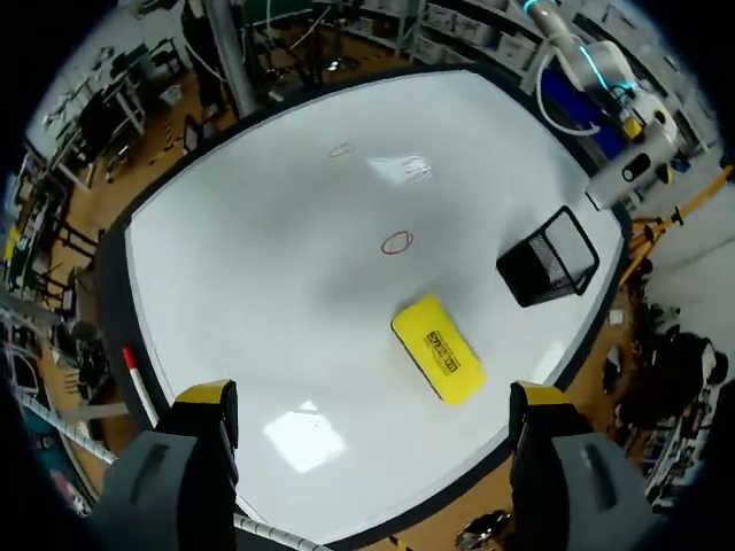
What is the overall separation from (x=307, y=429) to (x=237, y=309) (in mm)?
151

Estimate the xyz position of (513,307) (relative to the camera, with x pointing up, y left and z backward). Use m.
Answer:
(-0.033, -0.175, -0.265)

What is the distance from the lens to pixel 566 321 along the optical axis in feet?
0.872

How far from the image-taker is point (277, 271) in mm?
253

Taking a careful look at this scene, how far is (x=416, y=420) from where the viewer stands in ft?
0.733

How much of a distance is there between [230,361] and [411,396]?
0.200 m

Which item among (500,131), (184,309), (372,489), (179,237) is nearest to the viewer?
(372,489)

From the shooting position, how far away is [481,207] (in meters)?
0.299

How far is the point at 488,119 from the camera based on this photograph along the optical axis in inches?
14.34

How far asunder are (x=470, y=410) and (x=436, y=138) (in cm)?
38.6

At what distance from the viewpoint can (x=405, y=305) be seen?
0.255m

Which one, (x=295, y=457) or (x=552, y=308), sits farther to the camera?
(x=552, y=308)

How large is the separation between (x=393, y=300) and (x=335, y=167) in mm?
191

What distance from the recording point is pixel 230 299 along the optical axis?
0.240 m

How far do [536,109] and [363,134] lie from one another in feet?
1.633

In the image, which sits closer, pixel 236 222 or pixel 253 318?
pixel 253 318

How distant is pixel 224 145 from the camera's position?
0.300 m

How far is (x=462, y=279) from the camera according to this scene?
268 mm

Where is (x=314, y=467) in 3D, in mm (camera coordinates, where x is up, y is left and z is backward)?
(-203, 64, -200)

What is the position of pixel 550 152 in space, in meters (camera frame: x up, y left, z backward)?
(0.281, -0.387, -0.366)

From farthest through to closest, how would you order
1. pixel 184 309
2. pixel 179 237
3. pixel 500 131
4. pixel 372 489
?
1. pixel 500 131
2. pixel 179 237
3. pixel 184 309
4. pixel 372 489

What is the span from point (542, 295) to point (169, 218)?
0.514 meters

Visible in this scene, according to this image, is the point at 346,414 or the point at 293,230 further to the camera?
the point at 293,230
